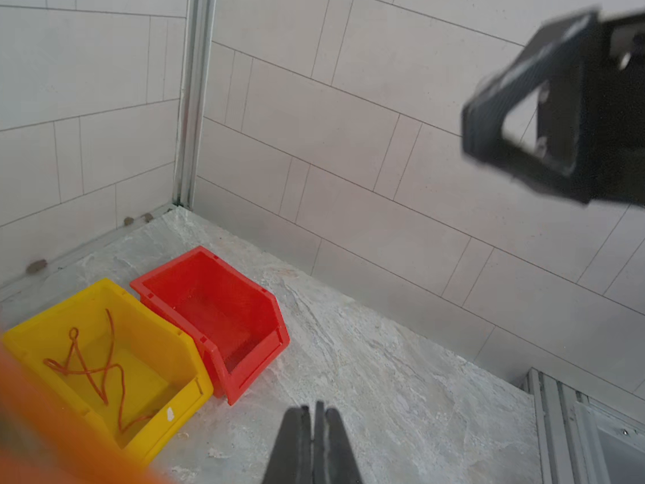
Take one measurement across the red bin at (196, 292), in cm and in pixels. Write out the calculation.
True span ≈ 17.5 cm
Edge pixels: (175, 258), (263, 369)
Span in pixels = √((263 - 175)² + (369 - 258)²) = 142 px
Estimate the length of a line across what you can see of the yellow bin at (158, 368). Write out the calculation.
True span ≈ 17.7 cm
Edge pixels: (56, 305), (184, 421)
Span in pixels = √((184 - 56)² + (421 - 305)²) = 173 px
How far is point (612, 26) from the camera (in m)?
0.16
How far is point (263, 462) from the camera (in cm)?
40.9
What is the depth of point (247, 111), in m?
0.68
